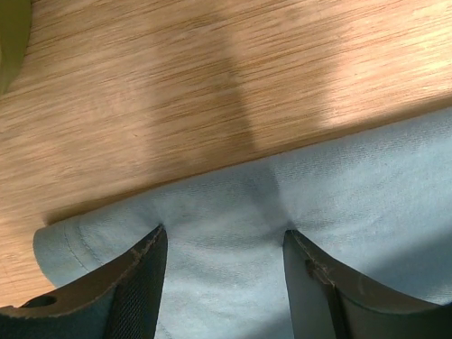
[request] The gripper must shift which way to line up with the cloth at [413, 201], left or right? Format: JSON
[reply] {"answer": "right"}
